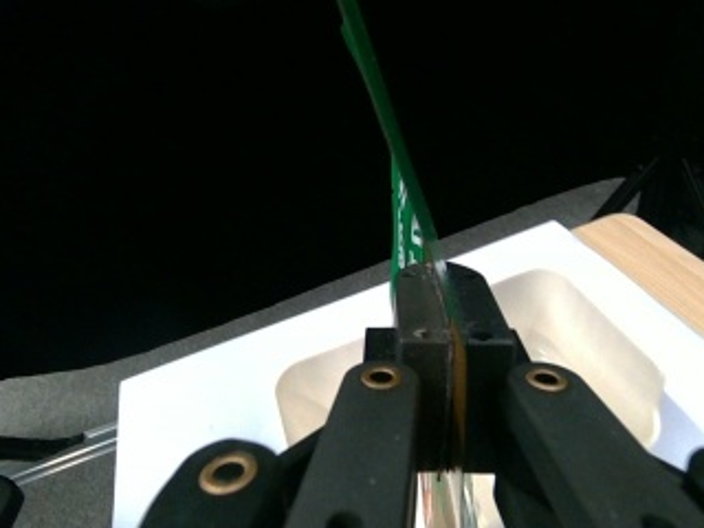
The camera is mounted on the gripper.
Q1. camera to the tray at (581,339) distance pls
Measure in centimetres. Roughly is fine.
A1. about 35 cm

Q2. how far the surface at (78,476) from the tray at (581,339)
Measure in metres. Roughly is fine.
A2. about 1.27 m

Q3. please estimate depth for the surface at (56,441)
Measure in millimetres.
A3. about 1265 mm

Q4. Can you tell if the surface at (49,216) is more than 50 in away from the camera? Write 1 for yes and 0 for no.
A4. 0

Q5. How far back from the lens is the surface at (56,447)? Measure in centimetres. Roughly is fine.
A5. about 126 cm

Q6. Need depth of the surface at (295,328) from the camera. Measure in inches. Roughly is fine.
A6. about 20 in

